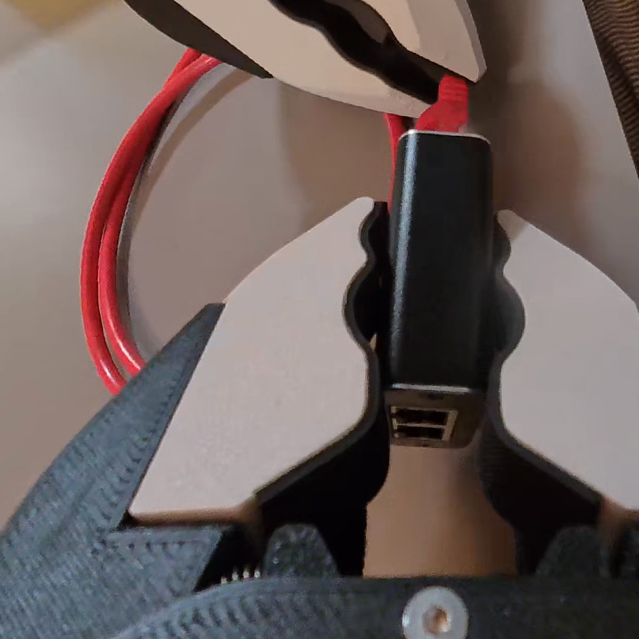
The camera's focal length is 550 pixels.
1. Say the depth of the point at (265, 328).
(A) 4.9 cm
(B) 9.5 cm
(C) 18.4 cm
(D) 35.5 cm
(B)
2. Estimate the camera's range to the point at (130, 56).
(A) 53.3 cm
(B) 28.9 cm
(B)
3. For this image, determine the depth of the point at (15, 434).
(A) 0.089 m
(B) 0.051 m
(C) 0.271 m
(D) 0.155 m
(C)
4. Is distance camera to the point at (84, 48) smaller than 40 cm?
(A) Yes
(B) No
(A)
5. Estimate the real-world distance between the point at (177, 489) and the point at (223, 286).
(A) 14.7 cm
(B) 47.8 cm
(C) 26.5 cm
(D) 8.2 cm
(A)
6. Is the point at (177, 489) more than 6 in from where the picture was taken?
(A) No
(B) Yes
(A)
